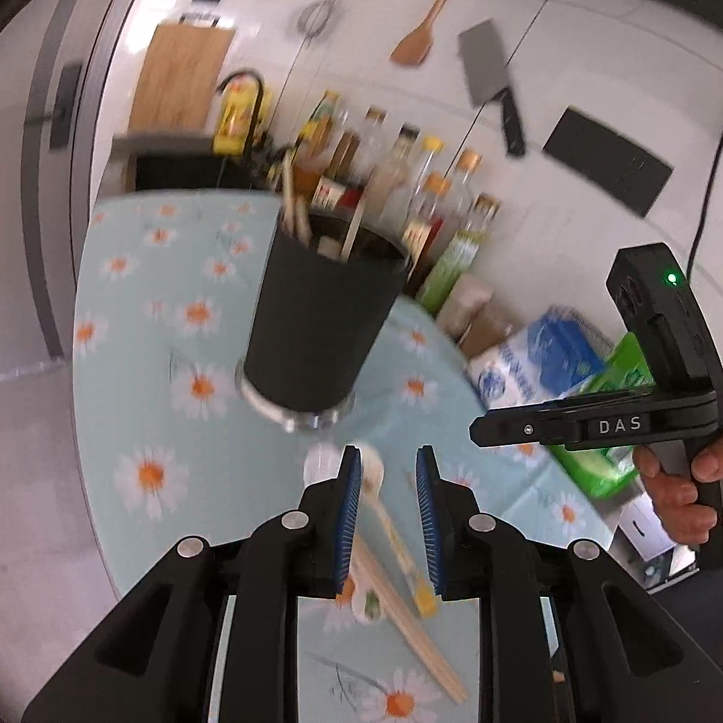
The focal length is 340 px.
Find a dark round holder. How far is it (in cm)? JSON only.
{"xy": [322, 312], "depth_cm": 22.3}
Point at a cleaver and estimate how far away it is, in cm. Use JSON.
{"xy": [498, 86], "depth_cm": 37.8}
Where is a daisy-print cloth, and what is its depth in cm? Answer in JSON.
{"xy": [177, 457], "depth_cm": 22.5}
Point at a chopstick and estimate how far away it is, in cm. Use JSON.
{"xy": [399, 613], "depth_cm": 20.5}
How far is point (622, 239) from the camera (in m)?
0.35
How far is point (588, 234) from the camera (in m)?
0.38
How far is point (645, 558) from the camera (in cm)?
137.2
